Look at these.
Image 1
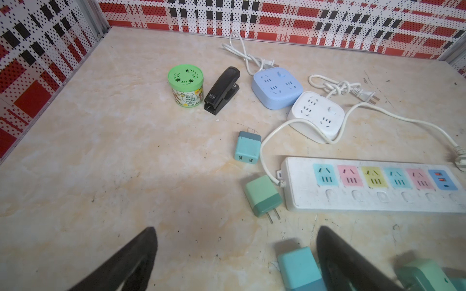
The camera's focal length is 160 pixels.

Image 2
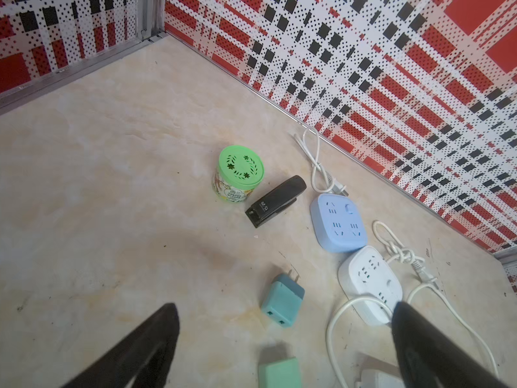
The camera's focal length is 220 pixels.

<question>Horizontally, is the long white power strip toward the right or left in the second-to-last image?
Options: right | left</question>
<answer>right</answer>
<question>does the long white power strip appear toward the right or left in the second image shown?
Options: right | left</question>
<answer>right</answer>
